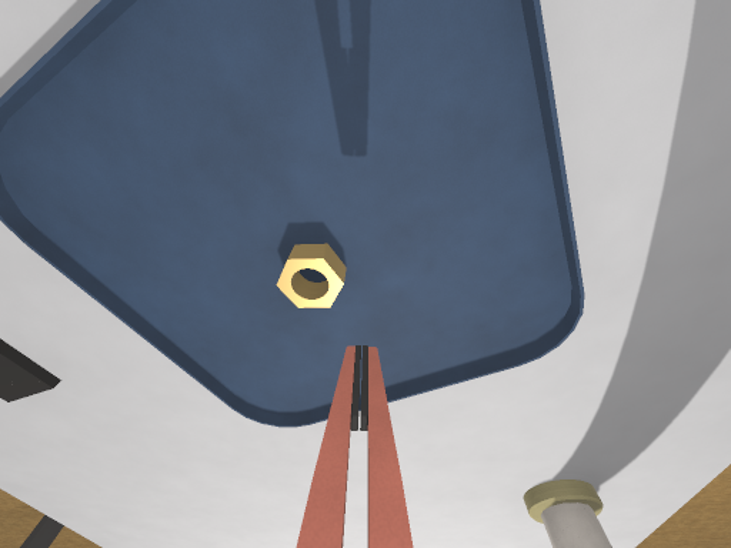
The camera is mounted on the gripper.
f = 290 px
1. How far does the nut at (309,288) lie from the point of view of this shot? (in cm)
20.7 cm.
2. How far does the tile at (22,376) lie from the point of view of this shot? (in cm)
27.4 cm.
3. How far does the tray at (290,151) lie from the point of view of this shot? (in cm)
16.6 cm.
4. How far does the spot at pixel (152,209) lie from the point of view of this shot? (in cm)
18.7 cm.
